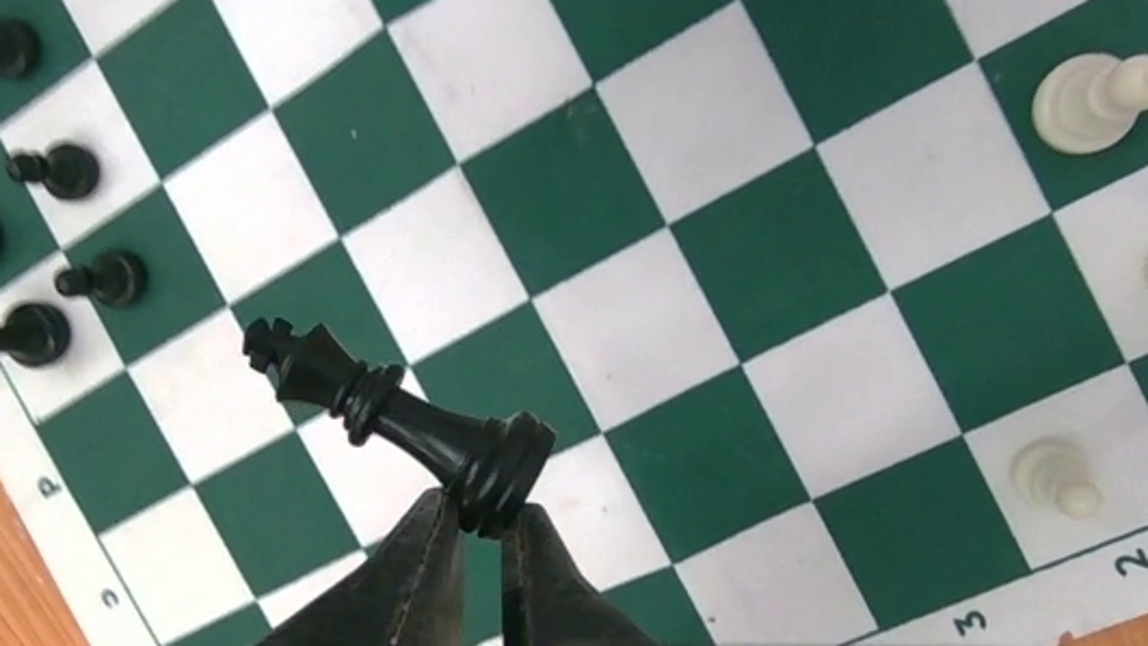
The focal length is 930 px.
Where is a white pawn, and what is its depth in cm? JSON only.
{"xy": [1099, 89], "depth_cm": 17.9}
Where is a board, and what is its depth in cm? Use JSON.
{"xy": [595, 139], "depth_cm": 21.8}
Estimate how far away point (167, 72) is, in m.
0.239
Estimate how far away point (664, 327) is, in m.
0.223
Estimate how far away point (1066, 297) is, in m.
0.202
